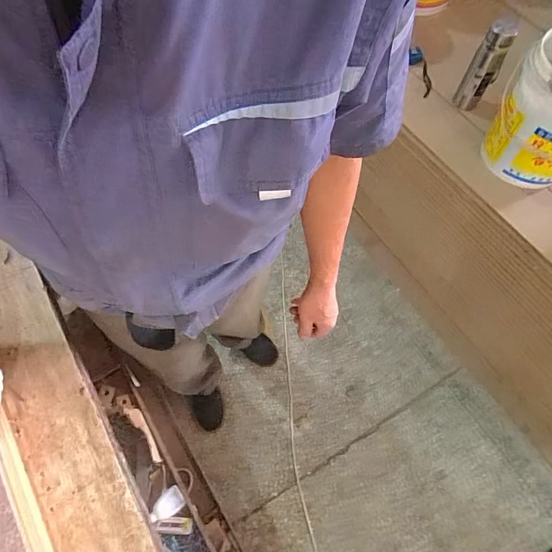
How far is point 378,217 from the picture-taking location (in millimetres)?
1516

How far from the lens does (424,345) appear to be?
142.7 cm

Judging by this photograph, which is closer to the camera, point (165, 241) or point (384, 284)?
point (165, 241)

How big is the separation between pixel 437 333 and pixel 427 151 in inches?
27.40

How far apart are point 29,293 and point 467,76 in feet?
4.113

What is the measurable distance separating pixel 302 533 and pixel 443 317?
912 mm

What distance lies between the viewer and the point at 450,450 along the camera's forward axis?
1261mm

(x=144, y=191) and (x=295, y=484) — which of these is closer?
(x=144, y=191)

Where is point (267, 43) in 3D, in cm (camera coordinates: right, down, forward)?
(-0.5, -14.0, 22.2)

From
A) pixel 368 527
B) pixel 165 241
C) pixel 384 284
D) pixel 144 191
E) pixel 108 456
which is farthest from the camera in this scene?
pixel 384 284

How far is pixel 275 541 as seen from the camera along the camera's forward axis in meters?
1.148

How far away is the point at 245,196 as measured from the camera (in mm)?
284

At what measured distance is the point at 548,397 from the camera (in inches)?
46.21

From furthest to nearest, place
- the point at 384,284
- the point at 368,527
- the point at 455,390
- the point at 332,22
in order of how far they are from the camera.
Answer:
the point at 384,284, the point at 455,390, the point at 368,527, the point at 332,22

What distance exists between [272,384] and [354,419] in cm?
31.5

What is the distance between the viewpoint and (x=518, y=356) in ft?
3.910

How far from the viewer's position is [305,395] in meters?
1.331

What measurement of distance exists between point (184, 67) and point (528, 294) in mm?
1163

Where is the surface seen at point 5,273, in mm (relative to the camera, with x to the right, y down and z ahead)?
(-449, -4, 608)

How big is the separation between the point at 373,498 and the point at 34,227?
128.1 centimetres

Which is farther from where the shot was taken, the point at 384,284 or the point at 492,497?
the point at 384,284

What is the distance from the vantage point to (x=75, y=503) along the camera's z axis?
469 millimetres

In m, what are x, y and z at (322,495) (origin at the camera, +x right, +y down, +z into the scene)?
(0.149, 0.709, 1.182)
